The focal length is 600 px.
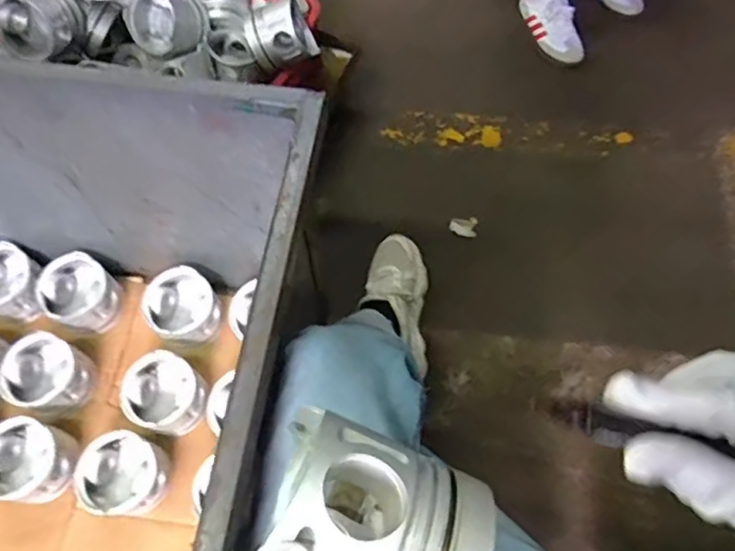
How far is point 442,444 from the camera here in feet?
3.50

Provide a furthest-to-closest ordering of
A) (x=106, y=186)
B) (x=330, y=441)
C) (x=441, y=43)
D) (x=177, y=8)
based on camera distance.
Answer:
(x=441, y=43) → (x=177, y=8) → (x=106, y=186) → (x=330, y=441)

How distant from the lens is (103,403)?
0.88m

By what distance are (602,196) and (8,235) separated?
1023 millimetres

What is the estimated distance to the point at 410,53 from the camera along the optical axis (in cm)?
160.4

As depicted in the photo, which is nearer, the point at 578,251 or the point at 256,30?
the point at 256,30

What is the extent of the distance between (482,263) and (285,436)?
2.665ft

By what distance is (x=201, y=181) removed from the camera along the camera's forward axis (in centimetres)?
68.5

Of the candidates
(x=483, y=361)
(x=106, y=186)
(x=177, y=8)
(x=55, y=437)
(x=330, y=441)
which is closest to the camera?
(x=330, y=441)

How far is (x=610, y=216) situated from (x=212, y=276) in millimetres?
747

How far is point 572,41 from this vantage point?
1297 mm

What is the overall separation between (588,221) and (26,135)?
0.96 metres

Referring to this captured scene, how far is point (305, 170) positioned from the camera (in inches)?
19.94

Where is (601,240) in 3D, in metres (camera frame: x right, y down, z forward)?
(0.449, -0.067, 1.143)

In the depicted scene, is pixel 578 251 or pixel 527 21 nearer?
pixel 578 251

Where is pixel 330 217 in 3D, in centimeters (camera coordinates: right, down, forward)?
(-7.6, -11.8, 120.4)

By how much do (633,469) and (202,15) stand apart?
0.99 meters

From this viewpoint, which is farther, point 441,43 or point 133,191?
point 441,43

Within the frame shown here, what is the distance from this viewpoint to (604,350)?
1.06m

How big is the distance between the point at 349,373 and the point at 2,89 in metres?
0.43

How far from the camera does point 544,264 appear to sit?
1177mm

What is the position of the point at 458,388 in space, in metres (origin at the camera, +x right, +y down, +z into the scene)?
(0.169, 0.208, 1.098)

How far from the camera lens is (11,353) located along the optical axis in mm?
828
